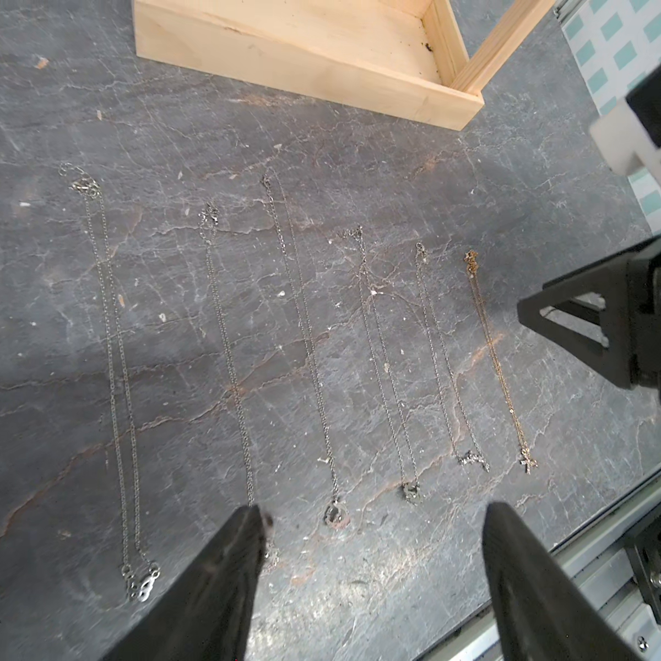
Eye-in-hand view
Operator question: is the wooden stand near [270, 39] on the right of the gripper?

No.

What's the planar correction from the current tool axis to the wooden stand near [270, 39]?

67 millimetres left; 136 millimetres up.

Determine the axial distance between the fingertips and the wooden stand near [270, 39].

253 millimetres.

